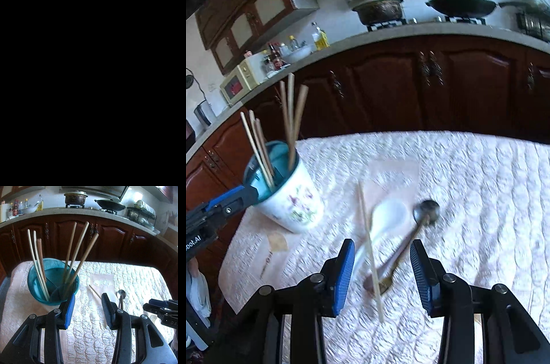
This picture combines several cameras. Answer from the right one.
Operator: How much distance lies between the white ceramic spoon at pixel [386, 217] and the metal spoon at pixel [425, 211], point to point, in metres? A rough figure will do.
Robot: 0.06
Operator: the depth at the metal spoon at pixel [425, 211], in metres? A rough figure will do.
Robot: 0.25
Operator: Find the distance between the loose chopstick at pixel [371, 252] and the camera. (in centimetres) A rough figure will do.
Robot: 24
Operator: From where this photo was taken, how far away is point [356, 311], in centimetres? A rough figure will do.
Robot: 18
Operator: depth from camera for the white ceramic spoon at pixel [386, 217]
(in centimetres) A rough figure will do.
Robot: 27
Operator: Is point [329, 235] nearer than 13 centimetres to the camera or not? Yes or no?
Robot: No.
